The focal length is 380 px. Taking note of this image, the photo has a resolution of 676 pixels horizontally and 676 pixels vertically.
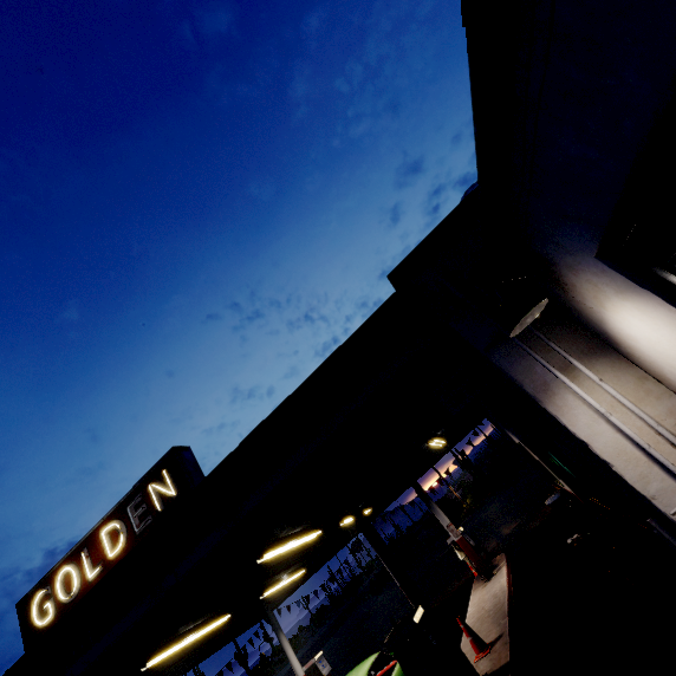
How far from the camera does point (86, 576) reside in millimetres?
8131

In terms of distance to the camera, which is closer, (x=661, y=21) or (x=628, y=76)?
(x=661, y=21)

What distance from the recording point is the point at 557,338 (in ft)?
13.4

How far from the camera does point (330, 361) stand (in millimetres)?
4946

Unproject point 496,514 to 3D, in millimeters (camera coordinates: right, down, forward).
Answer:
(10196, 11291, 24650)

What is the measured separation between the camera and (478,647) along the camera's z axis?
770 cm

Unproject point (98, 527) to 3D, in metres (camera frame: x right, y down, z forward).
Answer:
(-5.30, 4.18, 8.37)

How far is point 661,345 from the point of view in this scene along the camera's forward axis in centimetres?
314

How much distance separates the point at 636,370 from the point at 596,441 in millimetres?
803

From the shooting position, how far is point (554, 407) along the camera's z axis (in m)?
3.94

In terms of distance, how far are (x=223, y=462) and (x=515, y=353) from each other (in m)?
3.94

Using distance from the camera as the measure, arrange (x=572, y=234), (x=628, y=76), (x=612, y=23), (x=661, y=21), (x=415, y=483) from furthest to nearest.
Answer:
(x=415, y=483) > (x=572, y=234) > (x=628, y=76) > (x=612, y=23) > (x=661, y=21)

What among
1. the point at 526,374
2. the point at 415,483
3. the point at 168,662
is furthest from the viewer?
the point at 415,483

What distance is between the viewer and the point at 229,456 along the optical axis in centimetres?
513

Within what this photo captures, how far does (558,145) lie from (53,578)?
1183cm

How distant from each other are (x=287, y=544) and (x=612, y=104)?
31.9ft

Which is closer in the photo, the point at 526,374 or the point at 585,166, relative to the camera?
the point at 585,166

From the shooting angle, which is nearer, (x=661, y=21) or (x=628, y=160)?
(x=661, y=21)

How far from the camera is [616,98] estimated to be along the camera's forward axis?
178 cm

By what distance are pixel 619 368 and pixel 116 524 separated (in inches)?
373

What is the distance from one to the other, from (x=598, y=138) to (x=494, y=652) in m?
9.00

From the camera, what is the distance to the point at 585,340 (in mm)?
3992

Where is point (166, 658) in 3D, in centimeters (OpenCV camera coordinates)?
(-464, 864, 1028)
